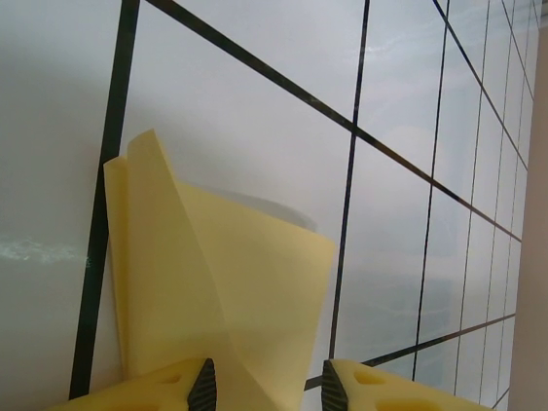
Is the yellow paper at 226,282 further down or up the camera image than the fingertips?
up
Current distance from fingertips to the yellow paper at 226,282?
0.03 metres
